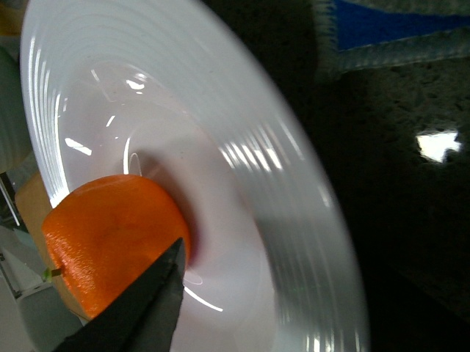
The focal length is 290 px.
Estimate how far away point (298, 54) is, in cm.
9.0
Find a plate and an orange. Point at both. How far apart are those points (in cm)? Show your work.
Plate: pixel (284, 281), depth ≈ 8.2 cm
Orange: pixel (111, 227), depth ≈ 12.7 cm
Difference in the image plane ≈ 6.8 cm
Depth difference = 12.7 - 8.2 = 4.5 cm
Total distance = √(difference in the image plane² + depth difference²) = √(6.8² + 4.5²) = 8.2 cm
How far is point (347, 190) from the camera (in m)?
0.10
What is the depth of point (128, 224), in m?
0.13
